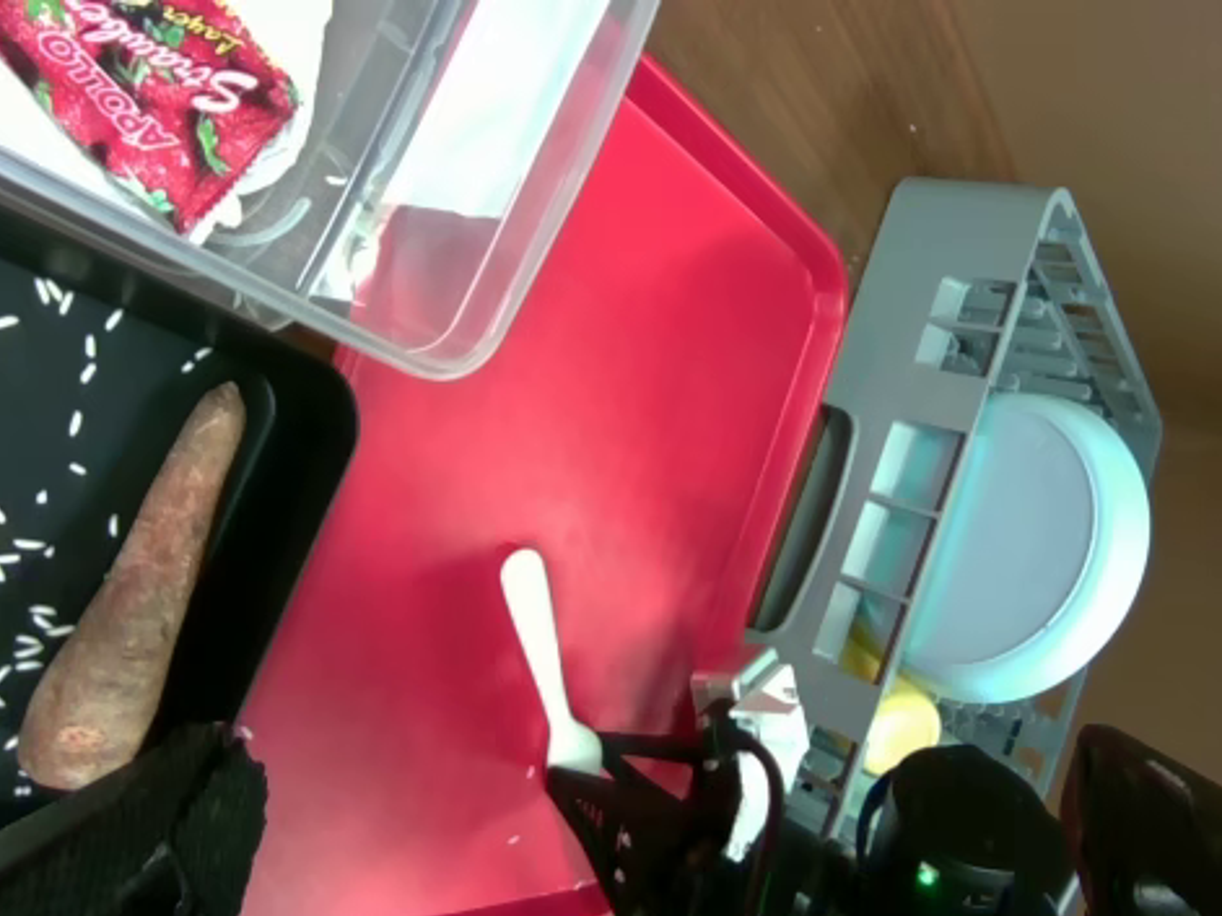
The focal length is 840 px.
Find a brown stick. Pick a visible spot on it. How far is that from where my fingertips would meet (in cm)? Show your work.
Where the fingertips would meet: at (655, 767), depth ≈ 9.5 cm
Brown stick: at (94, 704), depth ≈ 23.7 cm
Ahead = object depth − fingertip depth = 23.7 − 9.5 = 14.2 cm
Right of the fingertips ≈ -16.1 cm
Down from the fingertips ≈ 3.3 cm
Total distance = √(ahead² + right² + down²) = √(14.2² + (-16.1)² + 3.3²) = 21.7 cm
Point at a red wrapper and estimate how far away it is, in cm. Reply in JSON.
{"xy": [151, 76], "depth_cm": 21.5}
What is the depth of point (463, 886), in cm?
39.8
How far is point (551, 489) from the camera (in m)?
0.384
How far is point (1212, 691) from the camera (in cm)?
88.0
